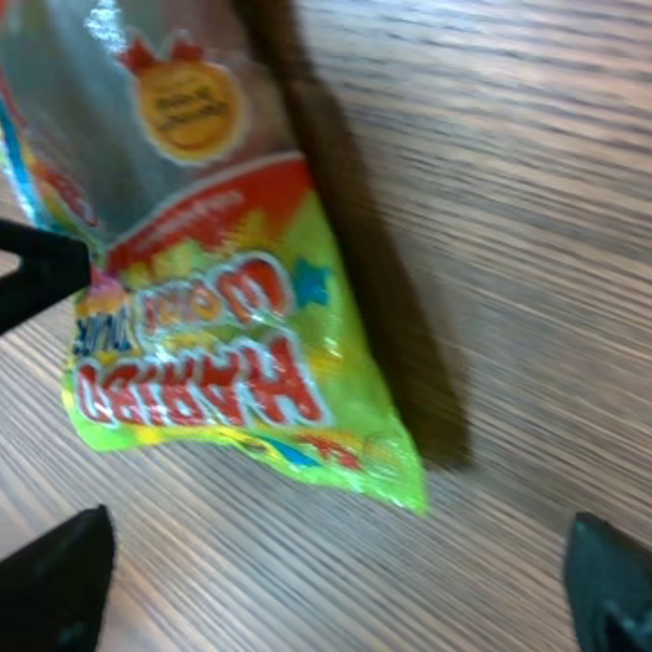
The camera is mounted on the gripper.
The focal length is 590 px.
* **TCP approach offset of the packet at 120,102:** 84 millimetres
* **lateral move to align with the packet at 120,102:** Left: 55 millimetres
